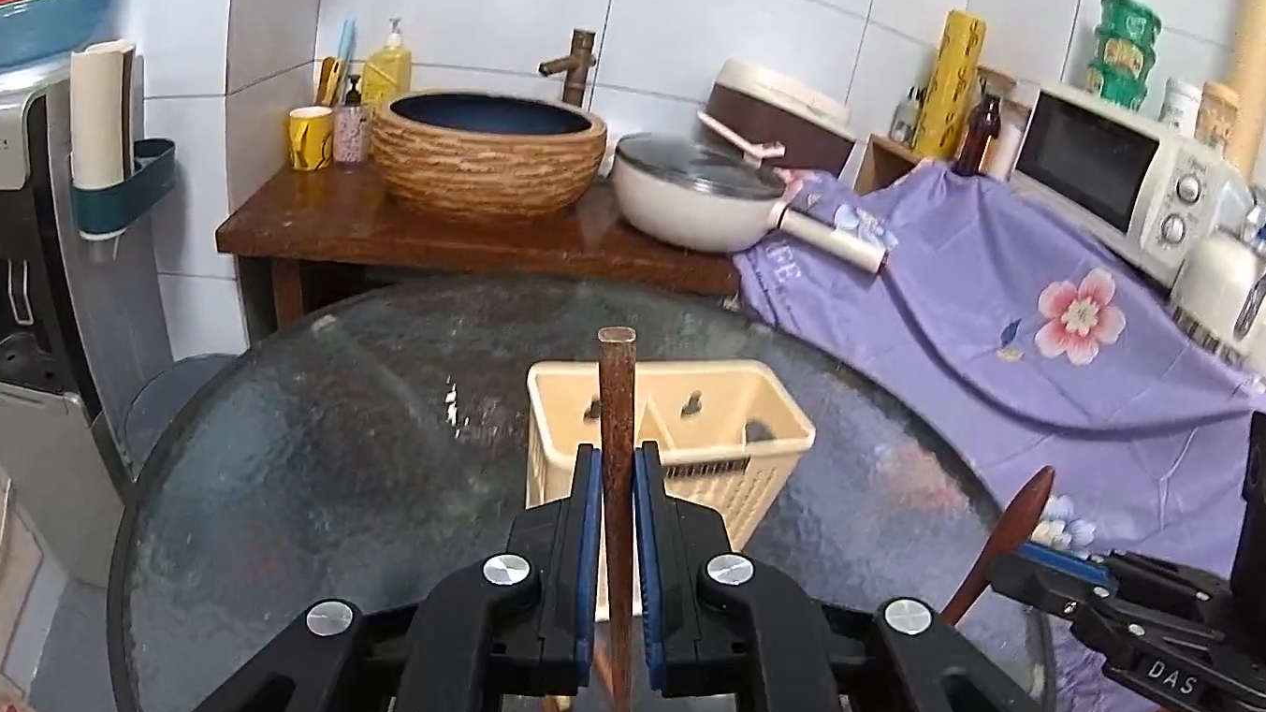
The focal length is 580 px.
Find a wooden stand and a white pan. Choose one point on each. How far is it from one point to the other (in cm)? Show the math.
Wooden stand: at (434, 235), depth ≈ 77.5 cm
White pan: at (695, 197), depth ≈ 80.6 cm
Difference in the image plane ≈ 37.3 cm
Depth difference = 80.6 - 77.5 = 3.1 cm
Straight-line distance = √(difference in the image plane² + depth difference²) = √(37.3² + 3.1²) = 37.4 cm
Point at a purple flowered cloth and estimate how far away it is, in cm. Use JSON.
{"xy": [1043, 319], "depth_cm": 74.5}
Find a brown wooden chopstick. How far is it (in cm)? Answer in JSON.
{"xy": [617, 429], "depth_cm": 11.6}
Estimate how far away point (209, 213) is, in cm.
71.4
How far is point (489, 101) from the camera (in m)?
1.014
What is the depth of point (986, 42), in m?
1.077
